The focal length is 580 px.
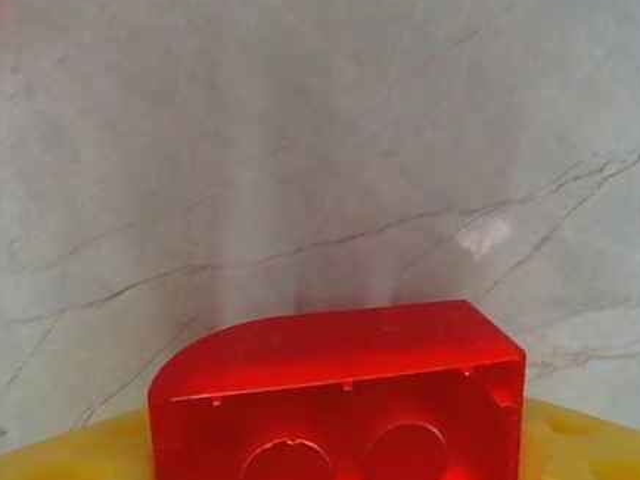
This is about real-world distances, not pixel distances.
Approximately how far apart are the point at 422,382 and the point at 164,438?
32 mm

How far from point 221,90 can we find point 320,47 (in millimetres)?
16

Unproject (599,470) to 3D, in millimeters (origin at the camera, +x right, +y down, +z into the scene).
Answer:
(33, 28, 69)

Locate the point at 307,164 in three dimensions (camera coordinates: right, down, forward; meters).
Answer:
(-0.002, -0.012, 0.089)

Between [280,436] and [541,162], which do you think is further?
[541,162]

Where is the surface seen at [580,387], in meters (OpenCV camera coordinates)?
(0.049, 0.028, 0.107)

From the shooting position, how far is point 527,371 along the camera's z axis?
0.105 metres

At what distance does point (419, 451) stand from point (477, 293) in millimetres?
33

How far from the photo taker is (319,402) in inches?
2.85

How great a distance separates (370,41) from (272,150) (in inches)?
0.87

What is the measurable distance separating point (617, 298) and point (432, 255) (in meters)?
0.037

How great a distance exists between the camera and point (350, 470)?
0.075 meters

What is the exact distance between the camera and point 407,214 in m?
0.093

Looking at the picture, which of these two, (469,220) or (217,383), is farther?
(469,220)

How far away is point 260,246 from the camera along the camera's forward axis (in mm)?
91

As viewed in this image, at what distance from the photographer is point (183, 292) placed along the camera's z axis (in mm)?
91

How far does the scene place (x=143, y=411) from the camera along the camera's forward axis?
3.37 inches

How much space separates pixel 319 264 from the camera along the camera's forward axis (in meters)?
0.093

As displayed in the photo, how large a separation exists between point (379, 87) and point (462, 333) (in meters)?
0.038

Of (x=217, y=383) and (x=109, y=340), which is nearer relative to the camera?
(x=217, y=383)

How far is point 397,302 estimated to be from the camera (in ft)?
0.318
